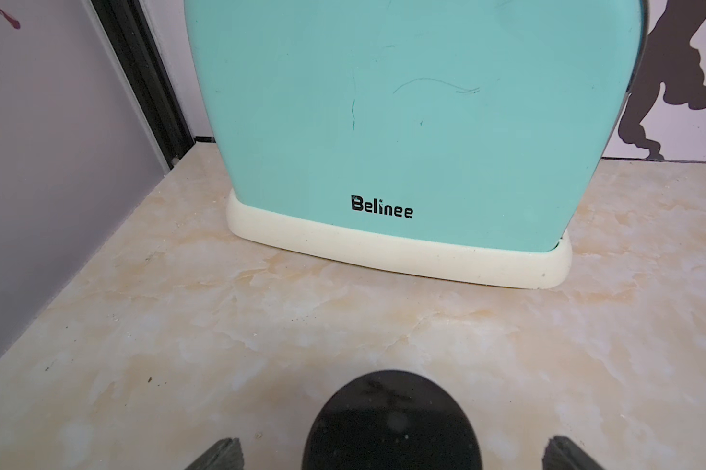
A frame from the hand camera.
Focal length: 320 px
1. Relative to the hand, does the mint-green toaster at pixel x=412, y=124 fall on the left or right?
right
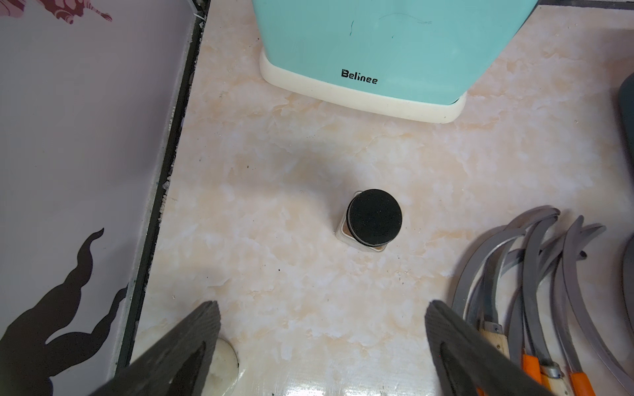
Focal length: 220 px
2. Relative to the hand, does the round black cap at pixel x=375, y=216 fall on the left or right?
right
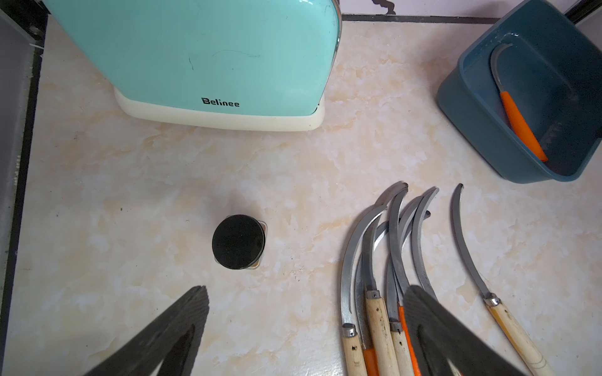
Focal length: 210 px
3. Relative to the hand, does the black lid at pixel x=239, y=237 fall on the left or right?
left
